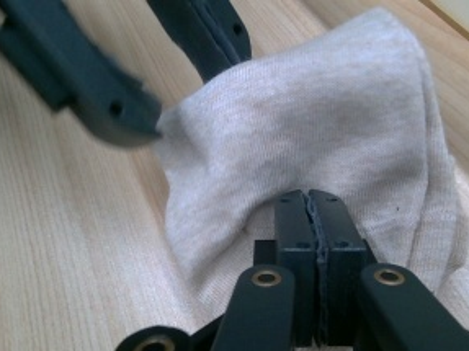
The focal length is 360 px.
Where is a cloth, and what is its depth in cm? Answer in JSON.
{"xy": [316, 118], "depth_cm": 8.1}
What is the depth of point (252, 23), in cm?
17.1
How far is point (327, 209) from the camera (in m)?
0.08
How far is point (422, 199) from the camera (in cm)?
8.4
